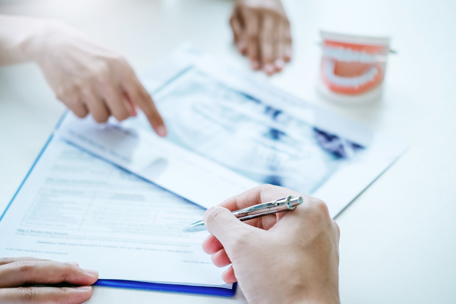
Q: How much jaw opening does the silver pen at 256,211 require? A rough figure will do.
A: About 0.01 m across.
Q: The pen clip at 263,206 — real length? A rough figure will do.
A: It's about 0.05 m long.
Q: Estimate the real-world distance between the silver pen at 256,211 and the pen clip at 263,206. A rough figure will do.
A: It's about 0.01 m.
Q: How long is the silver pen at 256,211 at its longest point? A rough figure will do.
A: Looks like 0.12 m.
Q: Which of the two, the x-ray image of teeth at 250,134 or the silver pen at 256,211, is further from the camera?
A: That would be the x-ray image of teeth.
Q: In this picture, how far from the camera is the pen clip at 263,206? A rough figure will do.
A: Roughly 0.52 m from the viewpoint.
